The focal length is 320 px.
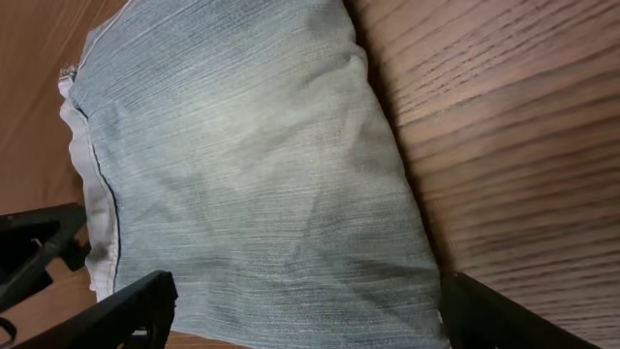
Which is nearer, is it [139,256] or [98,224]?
[139,256]

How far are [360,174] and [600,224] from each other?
10.3 cm

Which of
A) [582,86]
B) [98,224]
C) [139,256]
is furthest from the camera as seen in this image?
[98,224]

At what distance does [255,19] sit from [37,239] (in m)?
0.227

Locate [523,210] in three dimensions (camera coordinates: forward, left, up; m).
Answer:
(0.146, -0.101, -0.018)

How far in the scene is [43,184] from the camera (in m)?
0.420

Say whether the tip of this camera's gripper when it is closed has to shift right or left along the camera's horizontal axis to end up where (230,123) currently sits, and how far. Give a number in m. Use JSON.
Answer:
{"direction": "left", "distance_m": 0.046}

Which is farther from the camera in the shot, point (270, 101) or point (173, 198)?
point (173, 198)

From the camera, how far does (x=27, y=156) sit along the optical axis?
429 mm

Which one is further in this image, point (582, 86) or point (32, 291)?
point (32, 291)

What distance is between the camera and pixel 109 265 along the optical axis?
25.4 cm

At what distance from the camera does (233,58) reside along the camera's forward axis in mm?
168

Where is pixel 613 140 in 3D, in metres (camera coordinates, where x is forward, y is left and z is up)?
(0.125, -0.123, 0.013)

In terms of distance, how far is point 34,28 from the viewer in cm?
35.0

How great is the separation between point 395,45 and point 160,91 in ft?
0.477

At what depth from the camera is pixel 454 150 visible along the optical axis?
6.13 inches

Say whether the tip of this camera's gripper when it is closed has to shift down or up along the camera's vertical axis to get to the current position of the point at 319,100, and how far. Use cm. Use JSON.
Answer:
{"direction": "up", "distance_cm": 6.9}

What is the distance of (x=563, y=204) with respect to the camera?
0.451 ft

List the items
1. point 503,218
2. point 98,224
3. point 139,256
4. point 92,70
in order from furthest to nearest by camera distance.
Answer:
point 98,224
point 139,256
point 92,70
point 503,218

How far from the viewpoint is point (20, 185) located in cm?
46.2

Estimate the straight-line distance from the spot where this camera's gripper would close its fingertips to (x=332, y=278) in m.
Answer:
0.067

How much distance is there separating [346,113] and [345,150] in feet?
0.055

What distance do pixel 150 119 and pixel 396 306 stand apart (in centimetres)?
19.1

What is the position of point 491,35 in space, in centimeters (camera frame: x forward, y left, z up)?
(13.9, -8.2, 6.1)

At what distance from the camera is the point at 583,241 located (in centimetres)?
13.6

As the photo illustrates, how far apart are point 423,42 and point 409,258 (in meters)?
0.106

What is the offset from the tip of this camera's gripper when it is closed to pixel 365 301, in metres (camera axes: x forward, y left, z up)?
(0.058, -0.029, -0.027)
